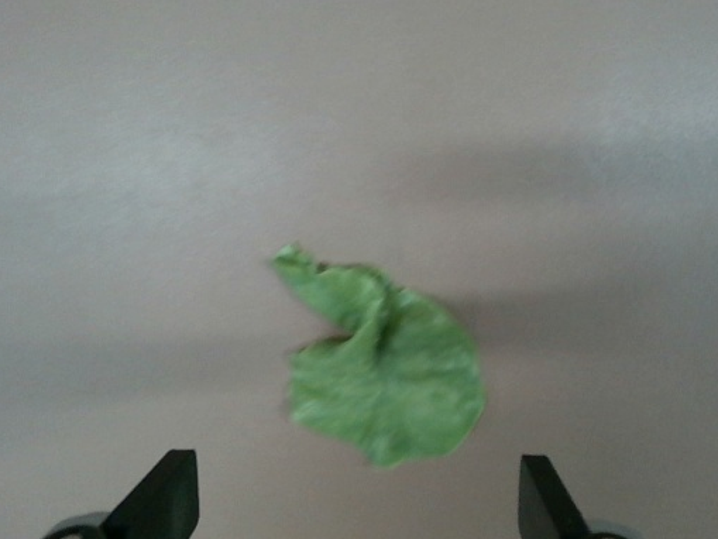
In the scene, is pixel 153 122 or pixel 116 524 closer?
pixel 116 524

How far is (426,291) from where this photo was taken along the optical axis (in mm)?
316

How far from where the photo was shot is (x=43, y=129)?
302mm

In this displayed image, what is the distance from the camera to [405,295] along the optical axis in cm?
31.3

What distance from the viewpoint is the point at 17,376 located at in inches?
12.90

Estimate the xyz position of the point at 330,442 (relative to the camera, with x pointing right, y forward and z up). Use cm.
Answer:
(-1.7, 33.3, -10.5)

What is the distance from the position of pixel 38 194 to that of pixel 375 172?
18.5cm

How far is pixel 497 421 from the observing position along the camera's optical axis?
330 millimetres

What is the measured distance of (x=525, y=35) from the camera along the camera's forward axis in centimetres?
28.9

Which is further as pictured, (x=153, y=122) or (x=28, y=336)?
(x=28, y=336)

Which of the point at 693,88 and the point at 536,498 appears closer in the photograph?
the point at 536,498

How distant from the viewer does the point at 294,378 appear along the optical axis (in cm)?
32.6

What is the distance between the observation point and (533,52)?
0.291m

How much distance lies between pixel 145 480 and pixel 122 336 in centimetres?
20.8

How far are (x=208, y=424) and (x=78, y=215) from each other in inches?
5.51

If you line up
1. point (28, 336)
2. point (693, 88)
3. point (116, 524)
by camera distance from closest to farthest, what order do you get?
point (116, 524) → point (693, 88) → point (28, 336)

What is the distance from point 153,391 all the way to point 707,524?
0.363m

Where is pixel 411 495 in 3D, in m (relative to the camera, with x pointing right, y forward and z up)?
(0.033, 0.339, -0.142)

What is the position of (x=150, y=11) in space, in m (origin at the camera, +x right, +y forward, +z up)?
(-0.108, 0.291, 0.134)

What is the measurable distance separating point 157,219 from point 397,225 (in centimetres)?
13.3

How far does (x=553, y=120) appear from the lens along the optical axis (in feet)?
0.974

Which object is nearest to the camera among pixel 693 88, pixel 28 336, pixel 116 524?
pixel 116 524

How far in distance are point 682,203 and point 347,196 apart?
193 mm
